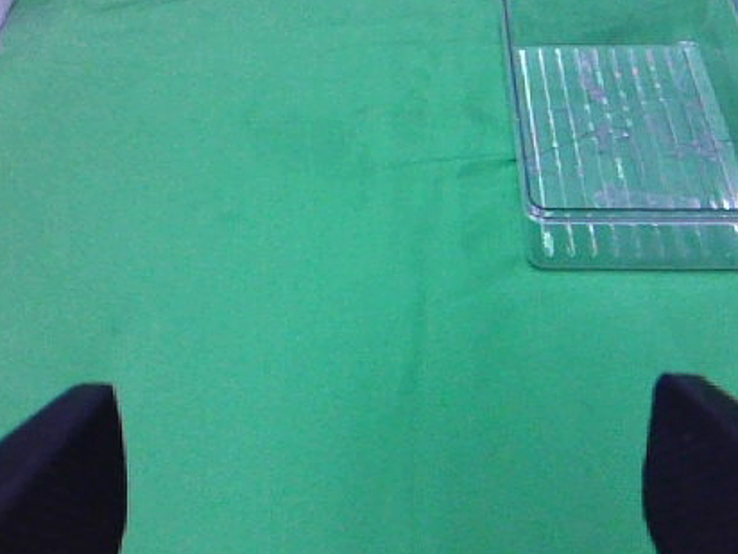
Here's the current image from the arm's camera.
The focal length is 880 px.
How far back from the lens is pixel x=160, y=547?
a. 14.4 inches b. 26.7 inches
a

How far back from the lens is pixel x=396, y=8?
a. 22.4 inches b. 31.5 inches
a

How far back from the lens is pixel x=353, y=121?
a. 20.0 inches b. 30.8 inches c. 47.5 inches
a

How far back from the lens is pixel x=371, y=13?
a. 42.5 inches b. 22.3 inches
b

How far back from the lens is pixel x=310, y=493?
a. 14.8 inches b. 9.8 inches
a

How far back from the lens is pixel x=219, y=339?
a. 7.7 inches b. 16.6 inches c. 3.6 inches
b

